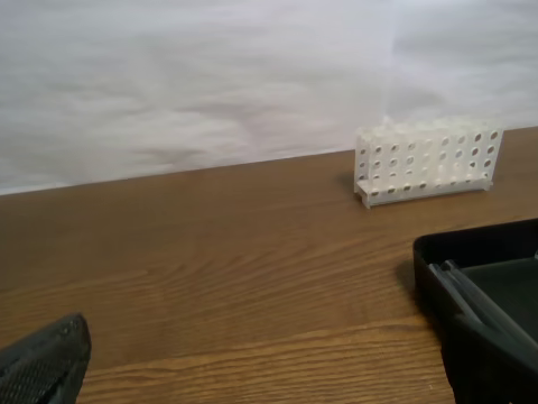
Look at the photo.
Prompt: I'd like to know the width of the white perforated rack @ 426,158.
A) 3.9 in
B) 2.3 in
Response: A

Prompt: What would a ruler say the white perforated rack @ 426,158 is, lengthwise?
A) 4.7 in
B) 7.5 in
C) 1.9 in
D) 3.0 in
Response: B

Prompt: what depth is the white perforated rack @ 426,158 at
A) 2.2 in
B) 9.0 in
C) 4.4 in
D) 18.4 in
Response: D

